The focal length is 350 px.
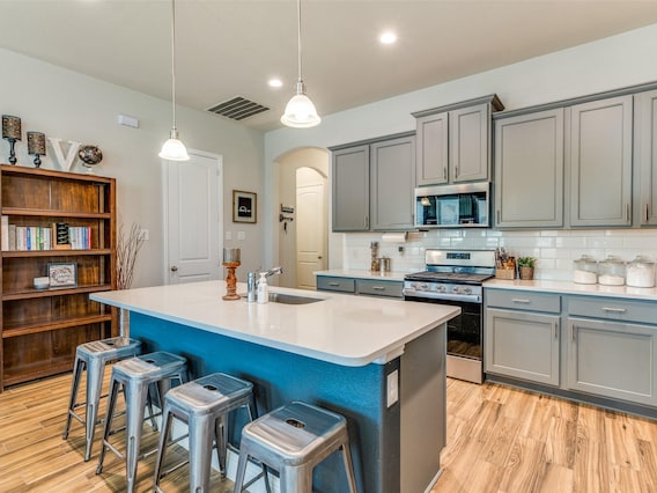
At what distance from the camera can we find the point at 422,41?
9.68 feet

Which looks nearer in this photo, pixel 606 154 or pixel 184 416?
pixel 184 416

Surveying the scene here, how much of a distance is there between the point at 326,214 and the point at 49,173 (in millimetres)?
4120

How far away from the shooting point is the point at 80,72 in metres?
3.66

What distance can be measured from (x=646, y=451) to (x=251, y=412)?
7.63 ft

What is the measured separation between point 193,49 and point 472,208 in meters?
2.89

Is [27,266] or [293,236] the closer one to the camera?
[27,266]

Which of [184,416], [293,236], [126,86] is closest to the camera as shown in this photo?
[184,416]

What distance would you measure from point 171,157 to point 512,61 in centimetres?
317

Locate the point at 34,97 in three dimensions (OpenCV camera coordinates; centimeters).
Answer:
(-273, -139, 342)

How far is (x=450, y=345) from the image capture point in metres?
3.20

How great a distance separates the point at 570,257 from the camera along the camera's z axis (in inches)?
120

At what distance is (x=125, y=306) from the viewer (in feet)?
6.97

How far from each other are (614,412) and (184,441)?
3.02 m

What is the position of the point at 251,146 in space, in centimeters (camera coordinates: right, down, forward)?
(-114, -150, 533)

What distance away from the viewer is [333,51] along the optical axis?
3.14 metres

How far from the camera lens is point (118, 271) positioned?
388 cm

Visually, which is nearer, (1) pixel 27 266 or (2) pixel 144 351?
(2) pixel 144 351

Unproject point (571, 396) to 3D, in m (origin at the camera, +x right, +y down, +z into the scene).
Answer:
(1.89, 1.16, 2.65)

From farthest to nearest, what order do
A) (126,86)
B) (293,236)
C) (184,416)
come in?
(293,236) → (126,86) → (184,416)

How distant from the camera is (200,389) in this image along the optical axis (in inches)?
66.2

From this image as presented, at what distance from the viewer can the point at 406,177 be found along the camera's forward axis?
12.4ft

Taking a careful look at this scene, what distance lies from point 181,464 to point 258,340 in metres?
1.03
